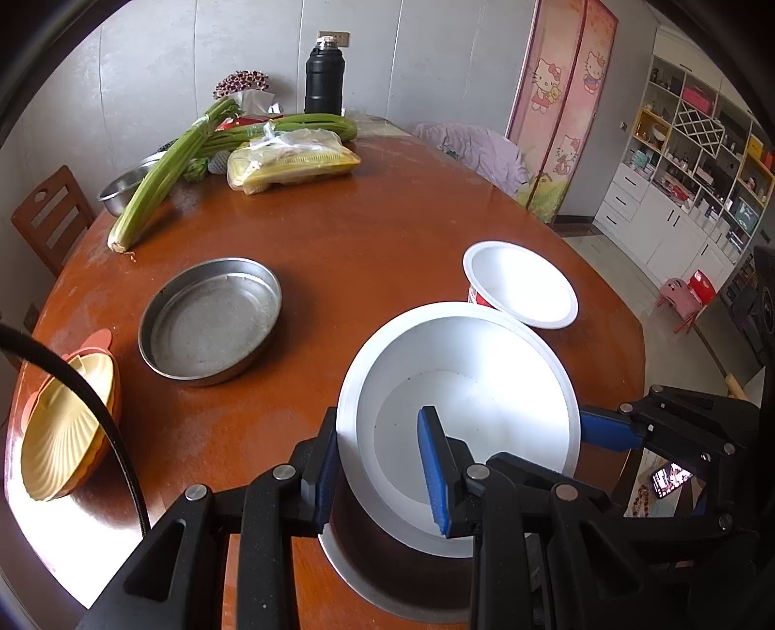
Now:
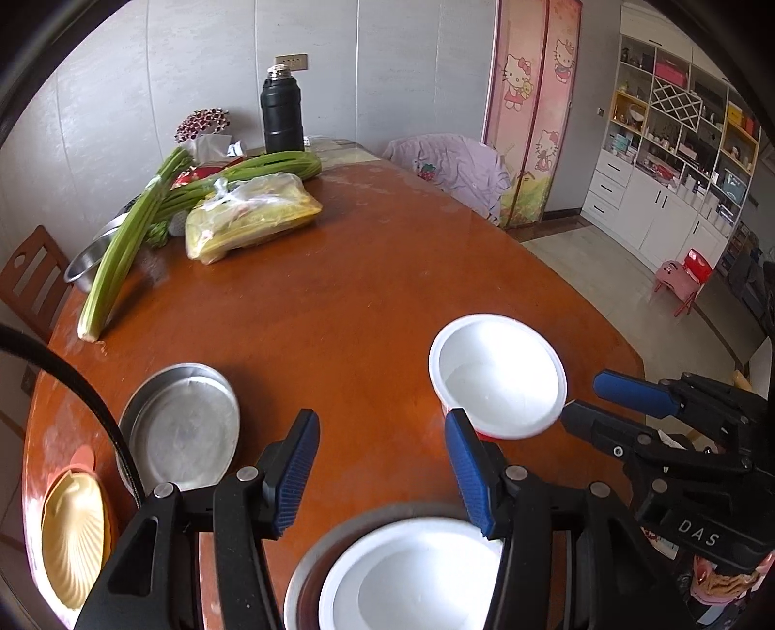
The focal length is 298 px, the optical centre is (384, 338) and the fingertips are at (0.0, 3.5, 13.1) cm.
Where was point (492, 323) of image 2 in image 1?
[517, 250]
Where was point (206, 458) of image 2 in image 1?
[236, 340]
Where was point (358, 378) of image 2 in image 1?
[394, 287]
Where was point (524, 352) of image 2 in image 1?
[542, 279]
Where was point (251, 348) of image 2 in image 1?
[292, 256]
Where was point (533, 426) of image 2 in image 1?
[550, 323]
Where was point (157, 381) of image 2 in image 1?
[194, 273]
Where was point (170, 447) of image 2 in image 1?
[198, 332]
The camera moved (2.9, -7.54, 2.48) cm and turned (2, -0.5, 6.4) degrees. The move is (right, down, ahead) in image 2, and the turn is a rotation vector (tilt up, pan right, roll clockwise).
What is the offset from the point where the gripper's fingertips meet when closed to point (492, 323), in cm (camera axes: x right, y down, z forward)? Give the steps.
In image 1: (517, 250)
Lens distortion: too large to triangulate
Depth: about 23.4 cm
Right of the camera: about 8.9 cm
Down from the camera: about -1.3 cm
From the fingertips = (right, down, depth) - fingertips = (8.9, -1.3, 23.4) - (0.0, 3.5, 13.1) = (8.9, -4.8, 10.3) cm
Would the fingertips close on that exact spot? no
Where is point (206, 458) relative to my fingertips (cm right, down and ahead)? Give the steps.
In image 1: (236, 340)
Lens distortion: too large to triangulate
Depth: about 20.0 cm
Right of the camera: about -14.7 cm
Down from the camera: about 9.9 cm
From the fingertips = (right, down, depth) - fingertips = (-14.7, 9.9, 20.0) - (0.0, 3.5, 13.1) = (-14.7, 6.4, 6.9) cm
Would the fingertips close on that exact spot? no
